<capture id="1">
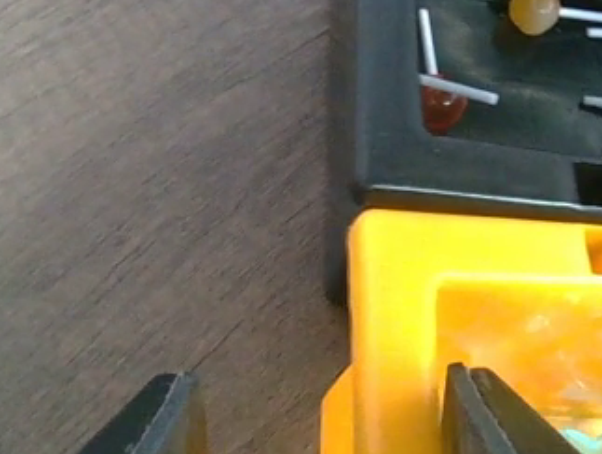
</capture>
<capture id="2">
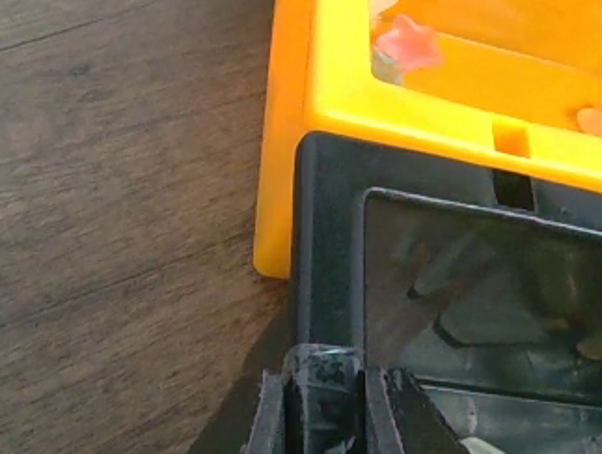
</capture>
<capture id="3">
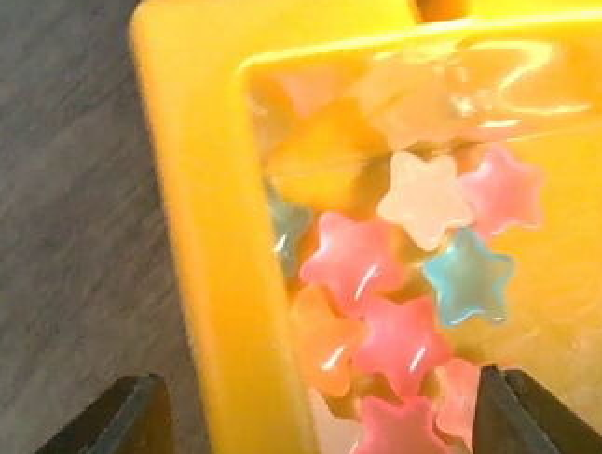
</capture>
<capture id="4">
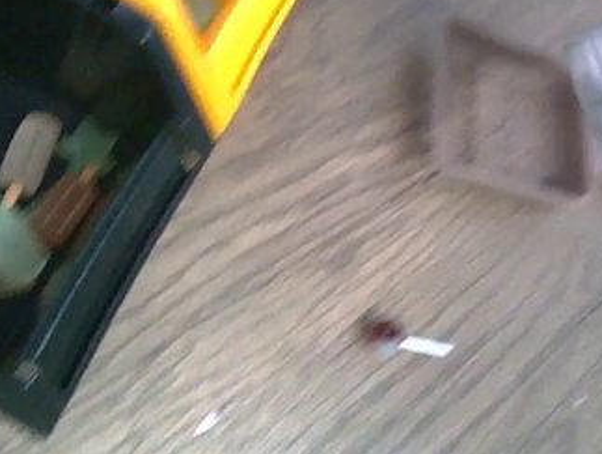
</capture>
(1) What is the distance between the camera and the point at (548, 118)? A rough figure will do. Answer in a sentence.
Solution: The camera is 40 cm from the point at (548, 118).
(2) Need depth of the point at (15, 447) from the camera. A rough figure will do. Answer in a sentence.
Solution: It's about 26 cm away.
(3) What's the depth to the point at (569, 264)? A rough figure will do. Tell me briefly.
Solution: Depth: 38 cm.
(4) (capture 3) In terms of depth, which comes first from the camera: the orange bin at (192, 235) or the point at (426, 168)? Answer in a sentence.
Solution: The orange bin at (192, 235) sits closer.
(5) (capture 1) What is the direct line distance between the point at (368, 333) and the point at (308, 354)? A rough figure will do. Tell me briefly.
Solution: Somewhere around 8 cm.
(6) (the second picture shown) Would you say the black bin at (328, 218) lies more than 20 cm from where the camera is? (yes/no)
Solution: No
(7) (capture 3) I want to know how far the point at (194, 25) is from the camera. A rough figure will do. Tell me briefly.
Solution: About 8 cm.
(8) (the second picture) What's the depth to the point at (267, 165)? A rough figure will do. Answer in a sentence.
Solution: I'd say 18 cm.
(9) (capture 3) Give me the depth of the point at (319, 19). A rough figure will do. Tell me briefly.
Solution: 8 cm from the camera.
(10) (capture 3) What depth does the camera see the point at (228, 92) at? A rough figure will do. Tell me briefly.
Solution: 8 cm, roughly.
